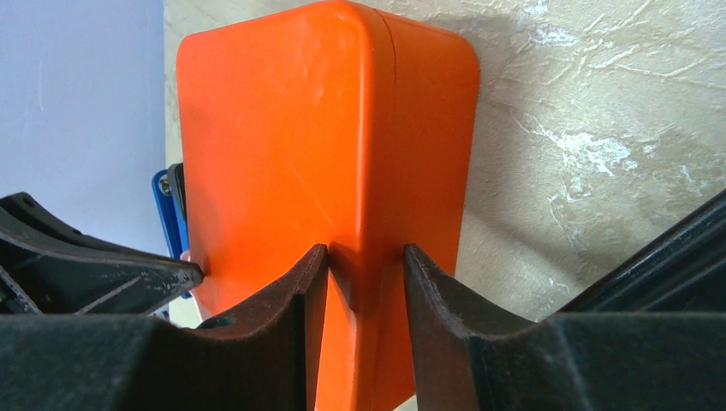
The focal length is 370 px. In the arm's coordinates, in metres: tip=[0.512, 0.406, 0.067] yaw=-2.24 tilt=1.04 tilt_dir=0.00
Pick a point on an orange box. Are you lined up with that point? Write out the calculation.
Orange box: at (329, 87)
Where the gripper would land, going straight down: (366, 249)
Gap right in the picture: about 0.001 m
Gap up in the picture: about 0.060 m
Picture right, in the arm's axes = (cos(yaw), sin(yaw)) = (cos(-2.24), sin(-2.24)) = (-0.620, -0.784)
Picture up, in the arm's axes = (-sin(yaw), cos(yaw)) = (0.784, -0.620)
Move = gap right * picture right + gap up * picture up = 0.001 * (-0.620, -0.784) + 0.060 * (0.784, -0.620) = (0.046, -0.038) m
Goal = tip + move = (0.512, 0.406) + (0.046, -0.038) = (0.558, 0.368) m
Distance to move = sqrt(0.046^2 + (-0.038)^2) = 0.060 m
Lined up (within 0.02 m)? 0.060 >= 0.02, so no
